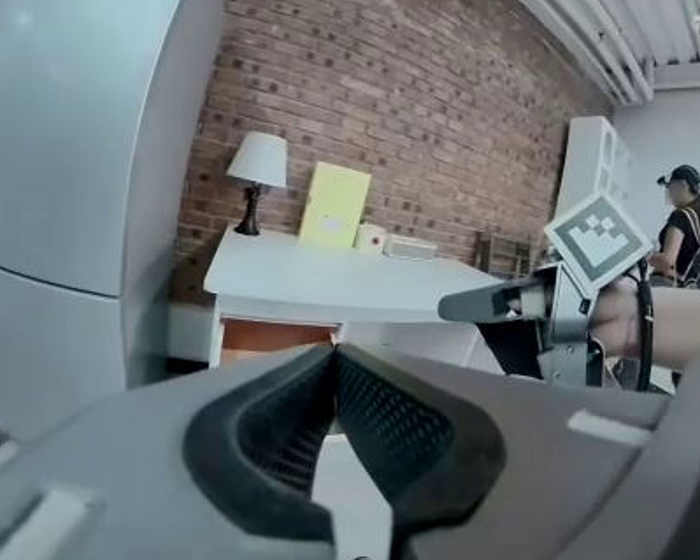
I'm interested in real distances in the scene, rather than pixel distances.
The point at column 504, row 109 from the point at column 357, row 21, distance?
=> 1.000 meters.
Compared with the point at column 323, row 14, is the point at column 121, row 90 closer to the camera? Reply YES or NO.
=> YES.
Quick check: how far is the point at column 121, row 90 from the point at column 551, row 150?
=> 2.276 meters.
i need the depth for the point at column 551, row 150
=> 1.485 meters.
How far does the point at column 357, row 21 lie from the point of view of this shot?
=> 0.821 meters.
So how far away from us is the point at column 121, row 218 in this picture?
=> 0.372 meters.
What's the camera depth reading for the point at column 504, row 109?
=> 1.238 meters.
